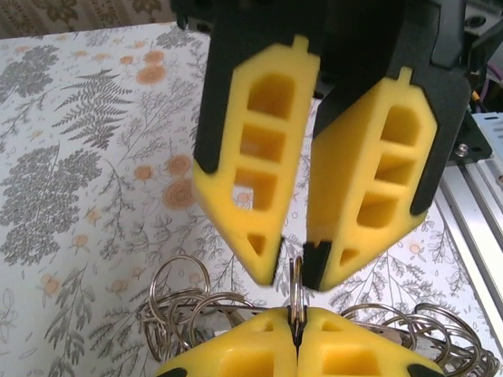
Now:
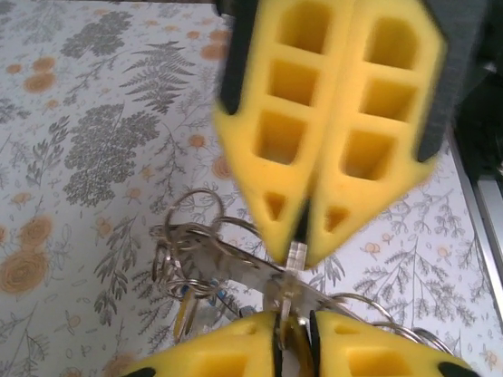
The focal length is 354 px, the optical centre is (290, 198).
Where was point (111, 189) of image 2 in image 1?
[54, 241]
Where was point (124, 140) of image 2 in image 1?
[64, 184]
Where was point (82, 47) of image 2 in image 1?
[5, 90]
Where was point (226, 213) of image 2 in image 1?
[183, 246]
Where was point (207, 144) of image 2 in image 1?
[154, 174]
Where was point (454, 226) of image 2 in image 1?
hidden
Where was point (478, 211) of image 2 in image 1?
[444, 199]
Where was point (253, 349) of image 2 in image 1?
on the gripper
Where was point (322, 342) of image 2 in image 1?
on the gripper
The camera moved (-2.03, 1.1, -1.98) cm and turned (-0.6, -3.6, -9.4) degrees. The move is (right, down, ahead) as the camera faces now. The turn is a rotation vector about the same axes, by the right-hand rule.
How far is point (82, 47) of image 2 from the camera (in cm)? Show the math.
In image 1: (5, 90)
Lens distortion: small
Without the rotation = (5, 90) rotated by (0.6, 3.6, 9.4) degrees = (59, 49)
Disparity in x = 59 - 82 = -23 px
Pixels from centre = 59 - 290 = -231 px
Depth = (focal length * move right - pixels from centre * move ahead) / disparity = (354 * (-2.03) - (-231) * (-1.98)) / (-23) = (-718.62 - 457.38) / (-23) = -1176 / (-23) = 51.1 cm
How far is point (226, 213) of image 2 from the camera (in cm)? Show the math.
In image 1: (183, 246)
Lens distortion: small
Without the rotation = (183, 246) rotated by (0.6, 3.6, 9.4) degrees = (201, 225)
Disparity in x = 201 - 226 = -25 px
Pixels from centre = 201 - 290 = -89 px
Depth = (focal length * move right - pixels from centre * move ahead) / disparity = (354 * (-2.03) - (-89) * (-1.98)) / (-25) = (-718.62 - 176.22) / (-25) = -894.84 / (-25) = 35.8 cm
